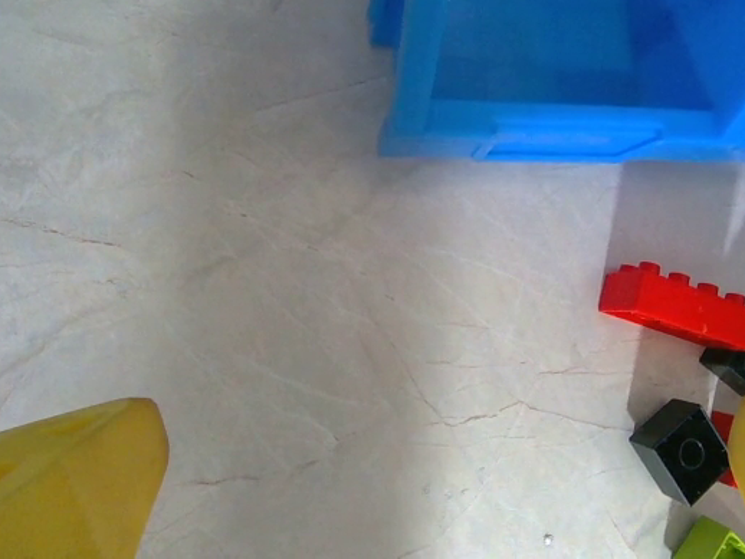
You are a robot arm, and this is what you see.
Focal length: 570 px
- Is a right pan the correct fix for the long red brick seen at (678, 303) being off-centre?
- yes
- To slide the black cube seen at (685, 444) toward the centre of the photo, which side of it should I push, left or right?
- right
